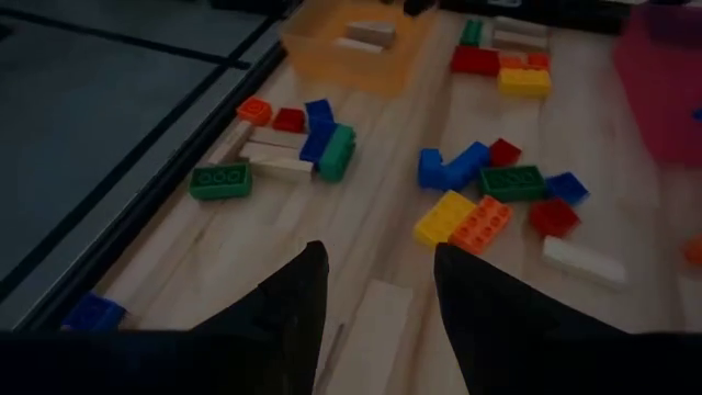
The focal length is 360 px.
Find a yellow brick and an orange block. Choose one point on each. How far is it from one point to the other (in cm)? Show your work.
Yellow brick: at (440, 221), depth: about 35.5 cm
Orange block: at (474, 235), depth: about 34.5 cm
Gap across the image: about 3.4 cm
Depth gap = 35.5 - 34.5 = 1.0 cm
Distance = sqrt(gap across the image^2 + depth gap^2) = sqrt(3.4^2 + 1.0^2) = 3.5 cm
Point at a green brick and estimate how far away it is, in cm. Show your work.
Pixel: (217, 181)
Edge pixels: (189, 185), (252, 178)
Apparent size = sqrt((252 - 189)^2 + (185 - 178)^2) = 63 px
Physical size: about 7.0 cm
Depth = focal length * physical size / apparent size = 360 * 7.0 / 63 = 40.0 cm
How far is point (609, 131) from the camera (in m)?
0.451
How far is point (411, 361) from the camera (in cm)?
29.8
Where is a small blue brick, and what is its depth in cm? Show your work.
Pixel: (564, 185)
Edge pixels: (553, 177), (579, 202)
Apparent size = sqrt((579 - 553)^2 + (202 - 177)^2) = 36 px
Physical size: about 3.6 cm
Depth = focal length * physical size / apparent size = 360 * 3.6 / 36 = 36.0 cm
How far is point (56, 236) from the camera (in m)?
1.355
